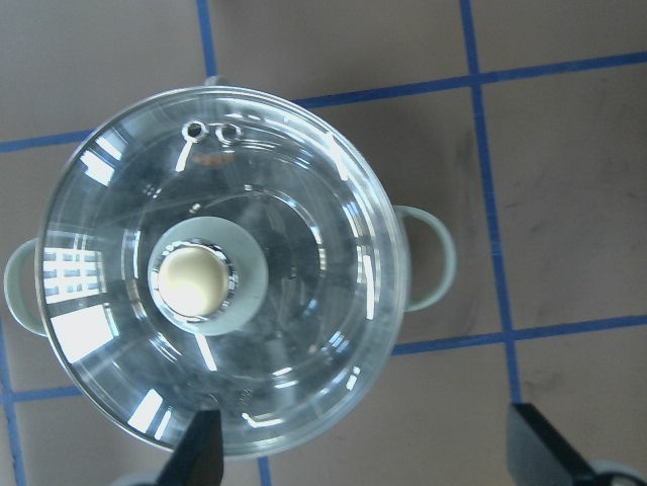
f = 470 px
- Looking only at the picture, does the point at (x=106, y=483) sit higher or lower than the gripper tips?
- The point at (x=106, y=483) is lower in the picture.
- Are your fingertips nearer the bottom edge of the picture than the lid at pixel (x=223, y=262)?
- Yes.
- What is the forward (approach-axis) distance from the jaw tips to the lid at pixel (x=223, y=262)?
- About 12.1 cm.
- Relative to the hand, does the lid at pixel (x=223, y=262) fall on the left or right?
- From what I can see, left.
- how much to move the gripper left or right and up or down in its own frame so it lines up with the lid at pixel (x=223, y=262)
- The gripper should go 7.3 cm left and 3.6 cm up.
